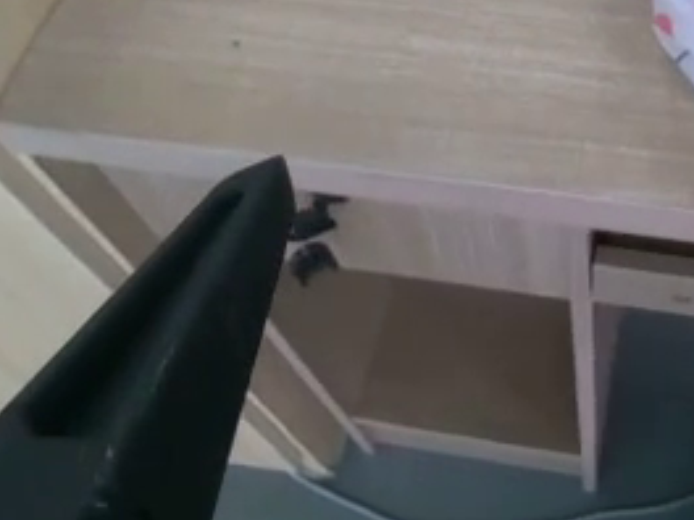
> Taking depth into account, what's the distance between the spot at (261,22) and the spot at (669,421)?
~67.6 centimetres
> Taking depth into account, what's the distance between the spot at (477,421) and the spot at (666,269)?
~47.2 centimetres
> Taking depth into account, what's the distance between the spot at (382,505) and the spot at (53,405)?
~88.6 centimetres
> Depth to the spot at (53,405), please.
~9.4 centimetres
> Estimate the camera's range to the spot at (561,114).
~37.1 centimetres
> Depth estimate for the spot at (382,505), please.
~94.2 centimetres
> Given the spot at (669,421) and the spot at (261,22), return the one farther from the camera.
The spot at (669,421)
